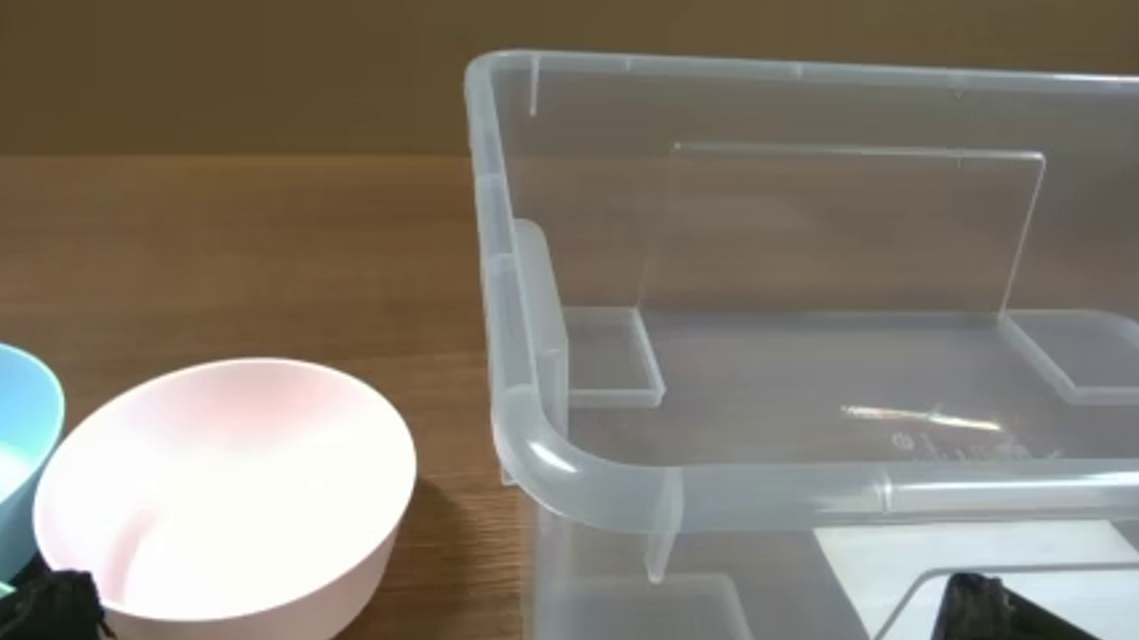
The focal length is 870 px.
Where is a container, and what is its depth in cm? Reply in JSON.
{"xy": [926, 318], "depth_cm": 46.2}
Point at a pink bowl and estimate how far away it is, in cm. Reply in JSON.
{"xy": [228, 484], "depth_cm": 33.0}
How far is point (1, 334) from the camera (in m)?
0.413
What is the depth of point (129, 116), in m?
0.576
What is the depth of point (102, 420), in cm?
30.0
